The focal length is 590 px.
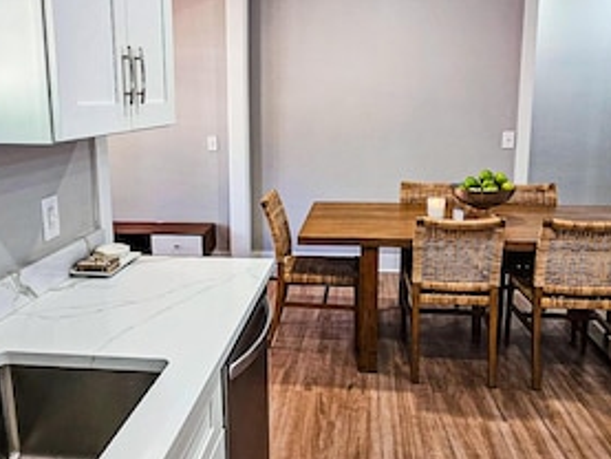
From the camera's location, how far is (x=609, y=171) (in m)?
5.43

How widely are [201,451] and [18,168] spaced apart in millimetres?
878

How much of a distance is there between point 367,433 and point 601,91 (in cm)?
425

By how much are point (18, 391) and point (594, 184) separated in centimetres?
539

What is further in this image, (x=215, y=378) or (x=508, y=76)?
(x=508, y=76)

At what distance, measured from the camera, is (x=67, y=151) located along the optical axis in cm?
176

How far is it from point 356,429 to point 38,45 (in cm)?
205

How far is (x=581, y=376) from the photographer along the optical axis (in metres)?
3.10

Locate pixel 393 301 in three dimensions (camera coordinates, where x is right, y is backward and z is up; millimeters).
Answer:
(599, -4107, -482)

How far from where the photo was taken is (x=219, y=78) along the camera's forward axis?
14.7 feet

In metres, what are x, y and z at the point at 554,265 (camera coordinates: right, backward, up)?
(1.17, -2.83, -0.16)

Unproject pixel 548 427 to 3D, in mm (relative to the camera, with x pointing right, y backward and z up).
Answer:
(1048, -2632, -849)

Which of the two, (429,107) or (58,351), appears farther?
(429,107)

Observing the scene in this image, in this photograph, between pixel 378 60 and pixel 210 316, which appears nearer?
pixel 210 316

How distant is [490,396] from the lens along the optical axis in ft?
9.49

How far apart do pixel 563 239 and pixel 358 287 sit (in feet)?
3.30

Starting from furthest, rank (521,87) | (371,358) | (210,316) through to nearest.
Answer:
(521,87)
(371,358)
(210,316)

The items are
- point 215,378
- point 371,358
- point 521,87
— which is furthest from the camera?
point 521,87

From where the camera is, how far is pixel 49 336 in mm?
1298

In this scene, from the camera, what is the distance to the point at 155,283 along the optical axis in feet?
5.45

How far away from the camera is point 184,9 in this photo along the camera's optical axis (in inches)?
173

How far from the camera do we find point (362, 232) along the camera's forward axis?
2.95 m

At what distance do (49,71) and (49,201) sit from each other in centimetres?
65
